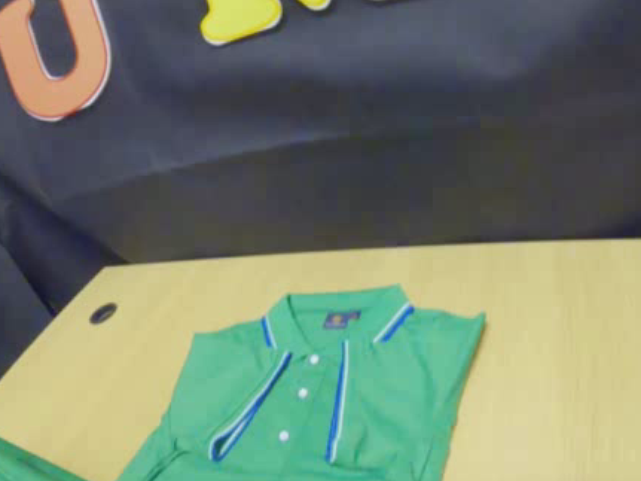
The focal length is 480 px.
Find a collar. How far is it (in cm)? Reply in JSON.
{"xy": [379, 304], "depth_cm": 53.9}
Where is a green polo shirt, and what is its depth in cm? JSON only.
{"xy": [308, 423], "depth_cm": 42.6}
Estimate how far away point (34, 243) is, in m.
0.86
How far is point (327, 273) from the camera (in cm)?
63.8
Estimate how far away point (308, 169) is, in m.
0.58
